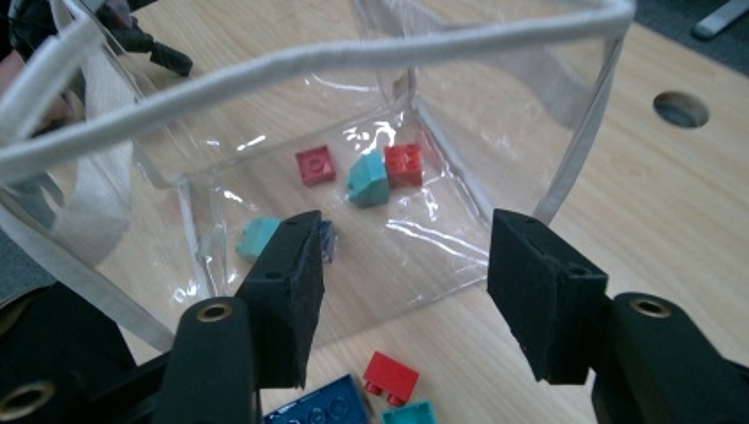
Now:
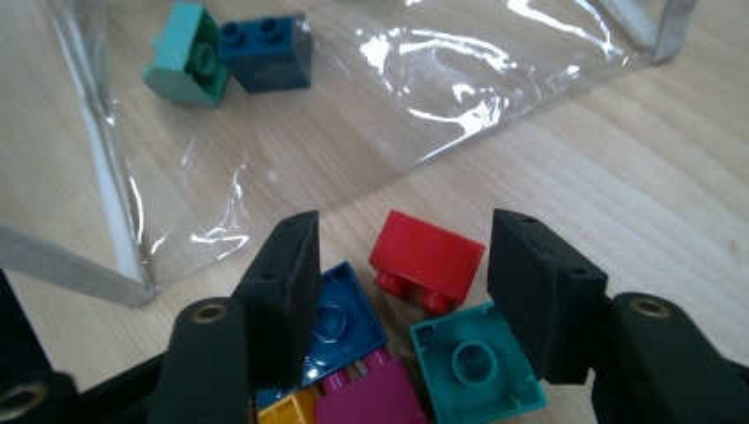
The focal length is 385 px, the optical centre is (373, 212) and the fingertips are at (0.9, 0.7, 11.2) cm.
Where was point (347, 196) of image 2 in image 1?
[350, 332]
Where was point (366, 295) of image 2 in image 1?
[359, 393]
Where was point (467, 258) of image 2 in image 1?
[410, 378]
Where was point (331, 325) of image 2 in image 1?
[338, 409]
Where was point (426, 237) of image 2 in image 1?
[392, 366]
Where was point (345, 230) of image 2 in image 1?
[347, 353]
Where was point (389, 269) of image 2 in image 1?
[372, 381]
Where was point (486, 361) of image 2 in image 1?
out of view
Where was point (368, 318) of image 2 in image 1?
[359, 406]
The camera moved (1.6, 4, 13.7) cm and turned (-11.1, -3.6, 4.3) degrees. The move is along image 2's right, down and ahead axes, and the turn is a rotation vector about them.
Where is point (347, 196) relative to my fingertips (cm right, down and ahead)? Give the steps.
Match in image 1: (350, 332)
Lens distortion: small
Corrected for the turn = (350, 332) rotated by (11.1, 3.6, -4.3) degrees = (381, 254)
Shift in y = 254 - 196 = 58 px
Pixels from centre = 254 - 212 = 42 px
Depth = (focal length * move down - pixels from centre * move ahead) / shift = (385 * 4 - 42 * 13.7) / 58 = (1540 - 575.4) / 58 = 964.6 / 58 = 16.6 cm
Right of the camera = (x - centre x) * depth / focal length = (347 - 373) * 16.6 / 385 = -1.1 cm
Down from the camera = (y - centre y) * depth / focal length = (196 - 212) * 16.6 / 385 = -0.7 cm
From the fingertips = (right, down, depth) - fingertips = (-1.1, -0.7, 16.6) - (0.9, 0.7, 11.2) = (-2.0, -1.4, 5.4) cm
Would the fingertips close on that exact spot? no
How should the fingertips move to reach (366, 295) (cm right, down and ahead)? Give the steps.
Match in image 1: (359, 393)
Lens distortion: small
Corrected for the turn = (359, 393) rotated by (11.1, 3.6, -4.3) degrees = (393, 308)
Shift in x = 393 - 366 = 27 px
Pixels from centre = 393 - 373 = 20 px
Depth = (focal length * move right - pixels from centre * move ahead) / shift = (385 * 1.6 - 20 * 13.7) / 27 = (616 - 274) / 27 = 342 / 27 = 12.7 cm
Right of the camera = (x - centre x) * depth / focal length = (366 - 373) * 12.7 / 385 = -0.2 cm
Down from the camera = (y - centre y) * depth / focal length = (295 - 212) * 12.7 / 385 = 2.7 cm
From the fingertips = (right, down, depth) - fingertips = (-0.2, 2.7, 12.7) - (0.9, 0.7, 11.2) = (-1.1, 2.0, 1.5) cm
Would the fingertips close on that exact spot? no
